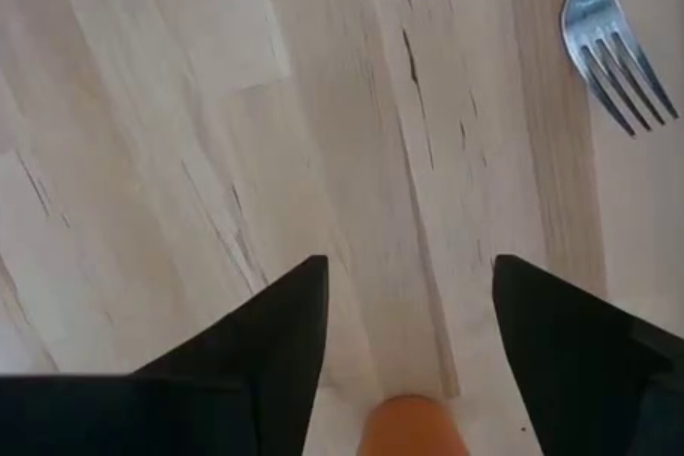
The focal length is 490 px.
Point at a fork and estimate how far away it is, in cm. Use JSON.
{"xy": [603, 27], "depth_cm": 21.6}
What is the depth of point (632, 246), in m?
0.251
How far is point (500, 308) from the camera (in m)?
0.101
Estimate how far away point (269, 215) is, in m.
0.246
